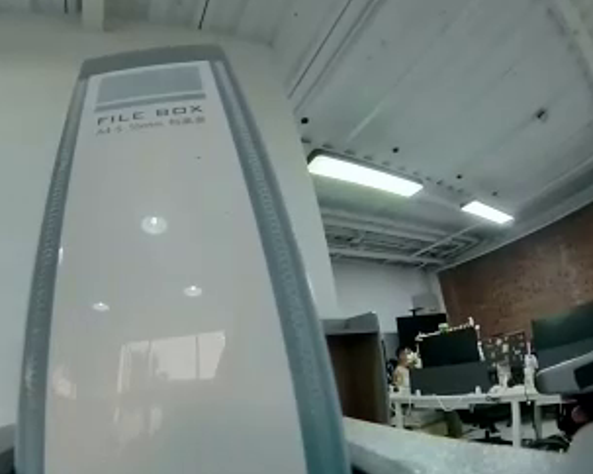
How far does pixel (98,451) lie from the point of view of this shot (inches)?
=> 1.8 in
Tell me how far into the scene pixel (411,402) sits, measured from the camera. Measure in inches.
=> 99.5 in
Could you estimate how far pixel (341,91) is from the camera (inches)?
=> 81.7 in
How far from pixel (206,253) is pixel (139,112) (inches)?
=> 2.6 in
What depth does the camera see pixel (106,427) at (inches)?
=> 2.0 in
For this image, determine the depth of pixel (139,112). Measure in inches.
=> 4.0 in
I want to know how far pixel (155,449) is from the camera. Measure in inches.
=> 2.0 in
Report the depth value at pixel (206,253). Measure in inches.
=> 3.2 in
